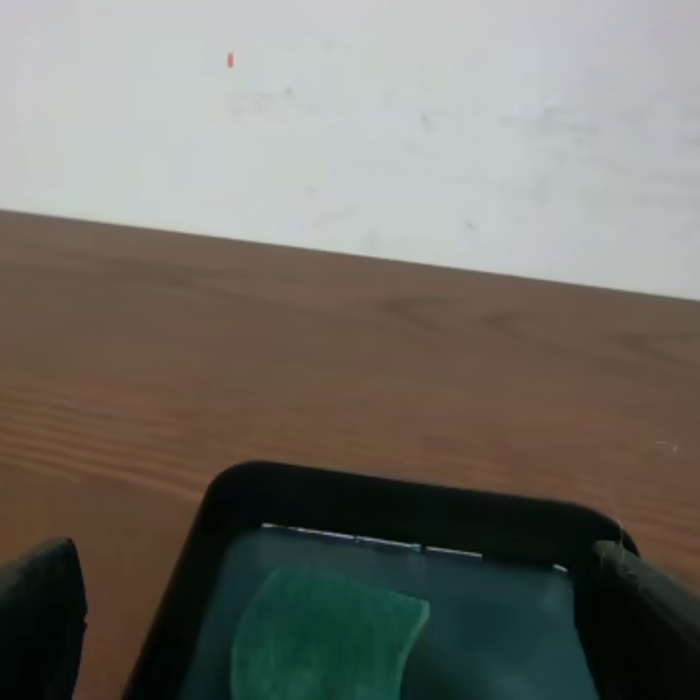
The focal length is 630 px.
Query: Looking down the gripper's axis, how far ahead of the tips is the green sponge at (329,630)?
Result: 0.093 m
